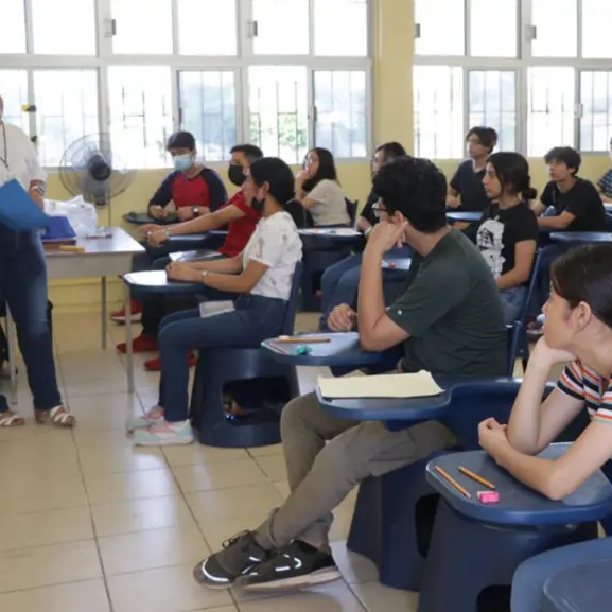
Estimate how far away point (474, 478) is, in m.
1.978
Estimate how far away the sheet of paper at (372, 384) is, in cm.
260.0
